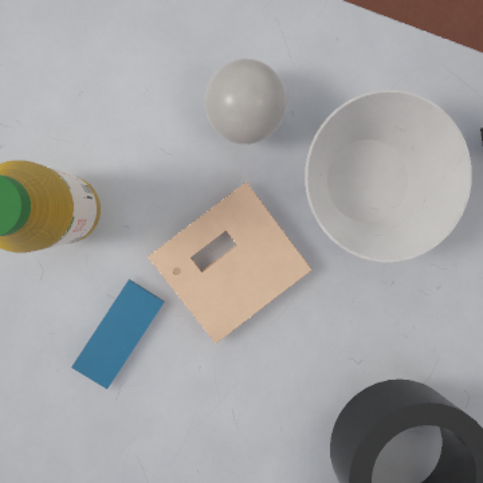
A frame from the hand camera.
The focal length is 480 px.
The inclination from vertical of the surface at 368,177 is 90°.
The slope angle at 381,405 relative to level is 90°.
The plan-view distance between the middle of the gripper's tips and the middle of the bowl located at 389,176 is 13cm.
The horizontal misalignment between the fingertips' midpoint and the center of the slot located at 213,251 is 1cm.
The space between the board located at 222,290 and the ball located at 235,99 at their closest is 3cm.
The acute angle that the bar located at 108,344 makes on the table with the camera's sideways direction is 57°.
